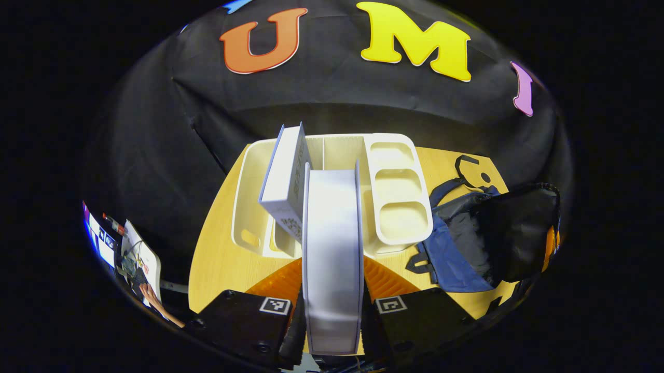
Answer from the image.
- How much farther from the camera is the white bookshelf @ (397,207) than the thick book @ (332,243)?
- approx. 0.157 meters
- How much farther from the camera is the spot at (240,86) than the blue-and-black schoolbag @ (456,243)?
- approx. 0.078 meters
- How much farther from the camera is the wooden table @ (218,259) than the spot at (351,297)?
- approx. 0.241 meters
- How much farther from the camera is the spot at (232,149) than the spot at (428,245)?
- approx. 0.353 meters
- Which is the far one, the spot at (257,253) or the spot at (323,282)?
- the spot at (257,253)
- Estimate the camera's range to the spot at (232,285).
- approx. 0.283 meters
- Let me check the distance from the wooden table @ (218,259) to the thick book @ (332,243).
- approx. 0.412 meters
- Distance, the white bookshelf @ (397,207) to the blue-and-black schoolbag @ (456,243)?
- approx. 0.249 meters
